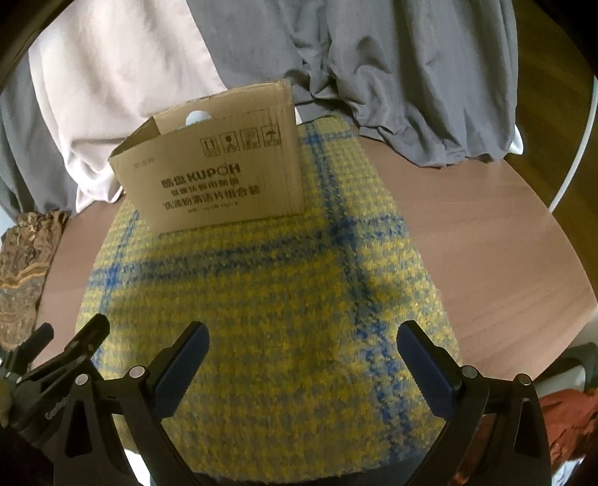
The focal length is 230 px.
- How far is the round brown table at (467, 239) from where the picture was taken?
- 26.4 centimetres
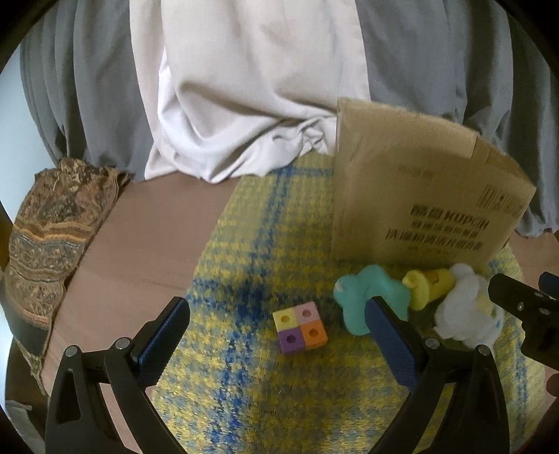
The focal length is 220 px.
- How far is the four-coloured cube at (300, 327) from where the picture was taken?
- 17.5 centimetres
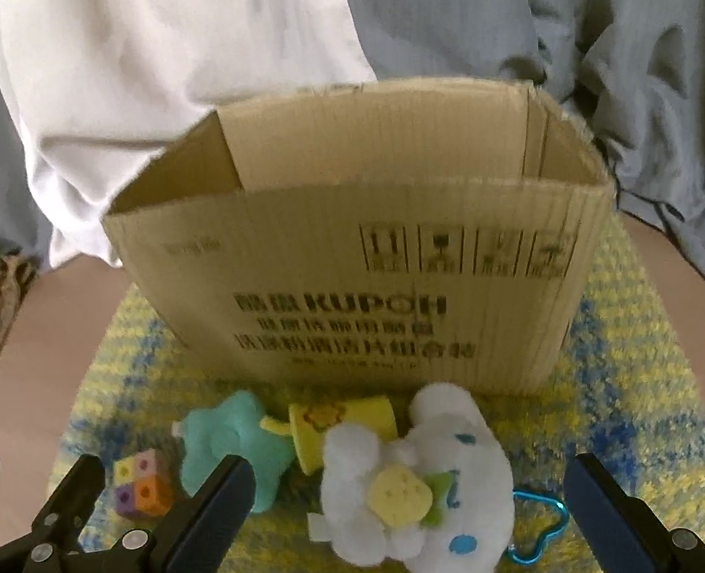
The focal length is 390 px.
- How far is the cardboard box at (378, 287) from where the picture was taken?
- 16.6 centimetres
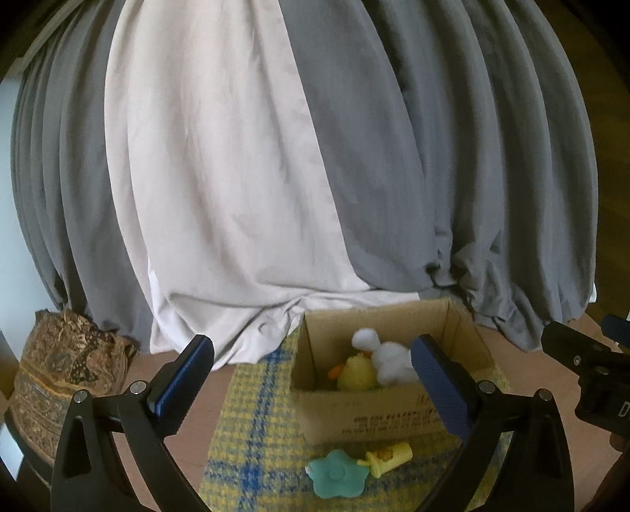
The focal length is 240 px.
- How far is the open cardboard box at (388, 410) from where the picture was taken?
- 22.9 centimetres
